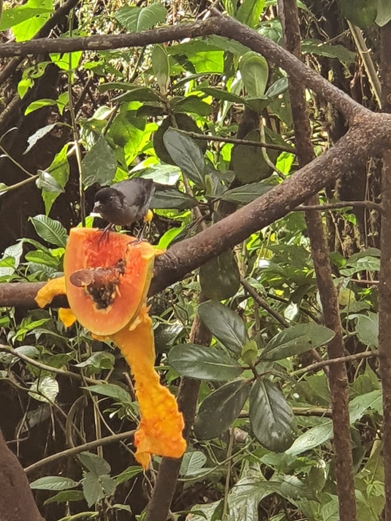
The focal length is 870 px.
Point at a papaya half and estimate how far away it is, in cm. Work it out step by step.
Pixel: (106, 278)
Opposite edges: (101, 230), (107, 335)
Size in pixels = √((107 - 101)² + (335 - 230)²) = 105 px
Real size ≈ 16.3 cm
Distance from the camera = focal length × real size / size in pixels = 870 × 16.3 / 105 = 135.1 cm
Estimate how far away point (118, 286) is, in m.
1.347
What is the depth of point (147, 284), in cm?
130.2
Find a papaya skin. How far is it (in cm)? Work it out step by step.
Pixel: (150, 394)
Opposite edges: (142, 307), (164, 455)
Size in pixels = √((164 - 142)² + (455 - 307)²) = 150 px
Real size ≈ 23.7 cm
Distance from the camera = focal length × real size / size in pixels = 870 × 23.7 / 150 = 137.5 cm
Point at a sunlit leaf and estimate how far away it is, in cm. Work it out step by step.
Pixel: (203, 362)
Opposite edges: (168, 354), (241, 371)
Size in pixels = √((241 - 168)² + (371 - 354)²) = 75 px
Real size ≈ 12.5 cm
Distance from the camera = focal length × real size / size in pixels = 870 × 12.5 / 75 = 145.0 cm
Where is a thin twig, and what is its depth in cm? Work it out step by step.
Pixel: (240, 141)
Opposite edges: (180, 131), (295, 150)
Size in pixels = √((295 - 180)² + (150 - 131)²) = 117 px
Real size ≈ 20.6 cm
Distance from the camera = focal length × real size / size in pixels = 870 × 20.6 / 117 = 153.2 cm
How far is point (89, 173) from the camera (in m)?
1.723
